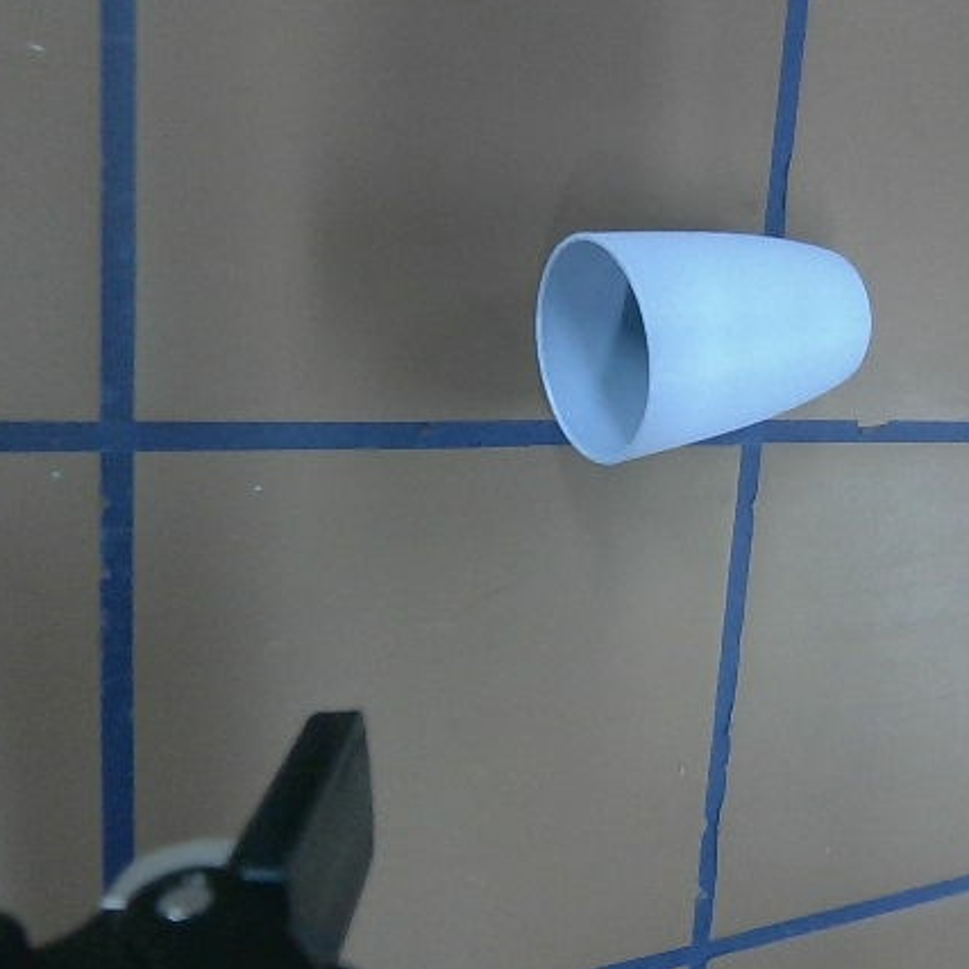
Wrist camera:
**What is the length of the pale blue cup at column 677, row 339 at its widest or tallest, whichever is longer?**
0.12 metres.

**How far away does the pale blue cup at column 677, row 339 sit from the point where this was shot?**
0.35 metres.

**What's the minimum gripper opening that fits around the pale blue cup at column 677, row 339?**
0.07 metres.

